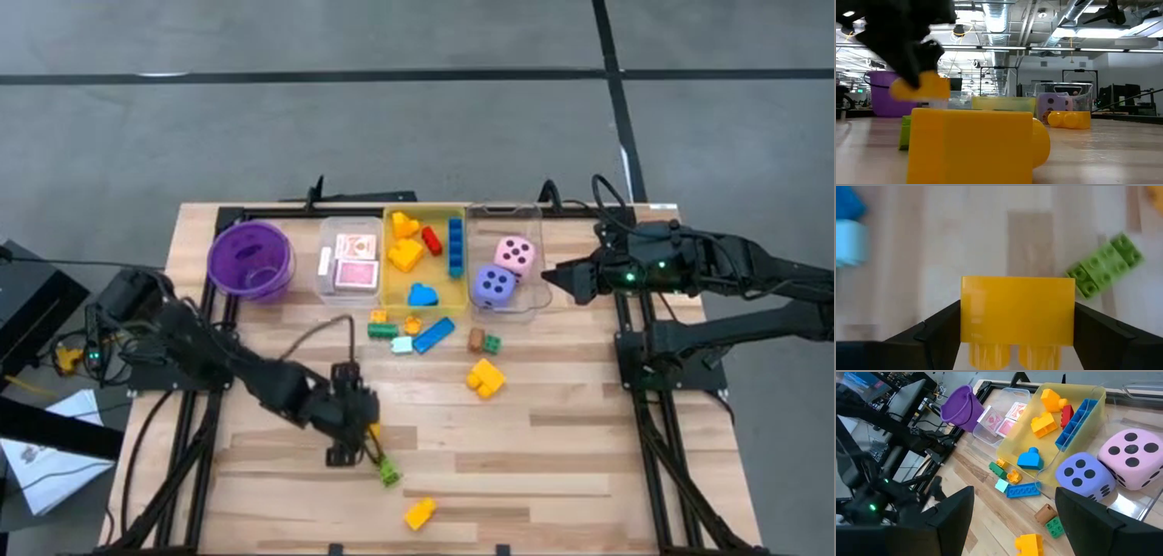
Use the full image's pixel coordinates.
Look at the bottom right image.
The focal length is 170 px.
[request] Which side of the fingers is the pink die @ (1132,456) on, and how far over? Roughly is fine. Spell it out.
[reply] Right: twenty centimetres.
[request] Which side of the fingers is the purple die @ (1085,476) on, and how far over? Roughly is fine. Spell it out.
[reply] Right: fourteen centimetres.
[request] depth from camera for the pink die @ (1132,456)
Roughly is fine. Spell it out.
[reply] Twenty-six centimetres.
